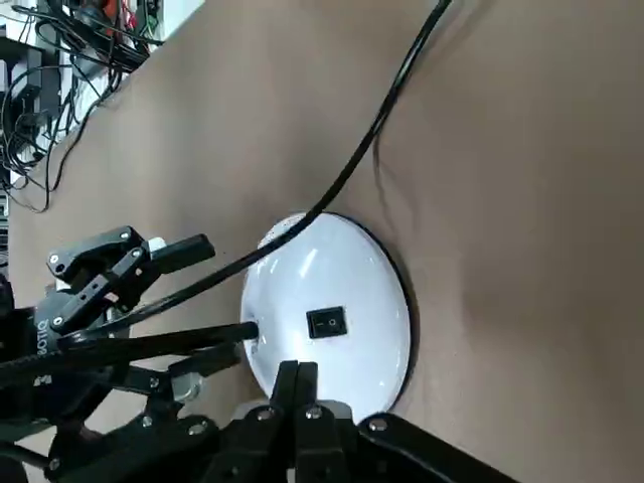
sensor-to-spot at (570, 97) distance:
15.5 cm
depth reading for the spot at (309, 225):
23.6 cm
camera depth of the spot at (198, 191):
35.5 cm
the spot at (447, 454) vs the spot at (590, 366) nearer:
The spot at (447, 454)
distance from camera to the spot at (5, 191):
103.0 cm
the spot at (136, 318) depth (from camera):
21.2 cm
